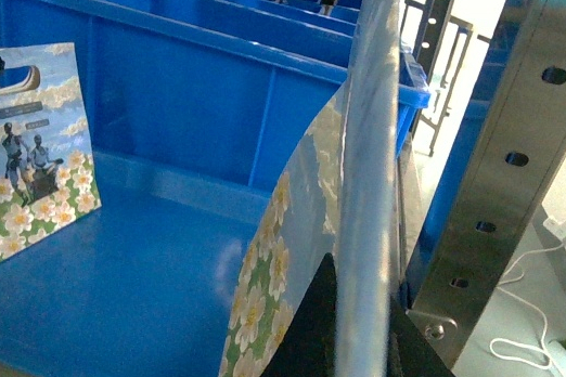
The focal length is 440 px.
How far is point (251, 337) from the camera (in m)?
0.171
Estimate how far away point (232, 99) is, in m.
0.430
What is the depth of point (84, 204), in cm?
40.1
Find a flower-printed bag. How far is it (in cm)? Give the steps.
Location: (22, 183)
Edges: (9, 49), (26, 247)
Span in pixels = √((26 - 9)² + (247 - 49)²) = 199 px
Real span ≈ 15.4 cm
Distance from the camera = focal length · real span / span in pixels = 440 · 15.4 / 199 = 34.1 cm
